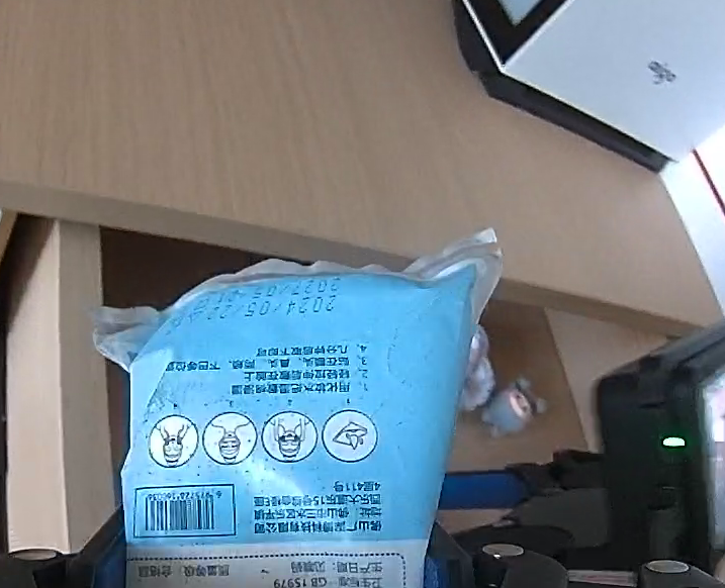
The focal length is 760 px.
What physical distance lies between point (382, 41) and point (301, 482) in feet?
1.126

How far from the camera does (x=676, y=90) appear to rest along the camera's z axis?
467 millimetres

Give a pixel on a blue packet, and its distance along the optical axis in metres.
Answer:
[291,436], 0.120 metres

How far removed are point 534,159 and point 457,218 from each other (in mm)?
110

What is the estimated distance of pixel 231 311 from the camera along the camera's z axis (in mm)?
127

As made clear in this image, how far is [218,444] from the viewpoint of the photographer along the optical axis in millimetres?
120

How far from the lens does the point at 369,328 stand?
12.6cm

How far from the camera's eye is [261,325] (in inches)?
4.97

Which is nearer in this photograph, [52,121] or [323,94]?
[52,121]

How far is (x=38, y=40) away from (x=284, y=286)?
0.664ft

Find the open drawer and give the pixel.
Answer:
[585, 356]

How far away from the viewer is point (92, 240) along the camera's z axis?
25.7cm

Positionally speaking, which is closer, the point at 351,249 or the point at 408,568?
the point at 408,568

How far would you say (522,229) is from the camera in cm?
38.8

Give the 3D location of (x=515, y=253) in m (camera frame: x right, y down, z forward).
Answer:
(0.076, -0.021, 0.372)

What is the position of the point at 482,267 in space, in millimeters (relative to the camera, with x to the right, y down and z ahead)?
(22, -5, 140)

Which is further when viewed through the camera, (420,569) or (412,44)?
(412,44)

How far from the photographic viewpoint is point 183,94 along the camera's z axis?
0.973 feet

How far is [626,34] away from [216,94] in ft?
0.830
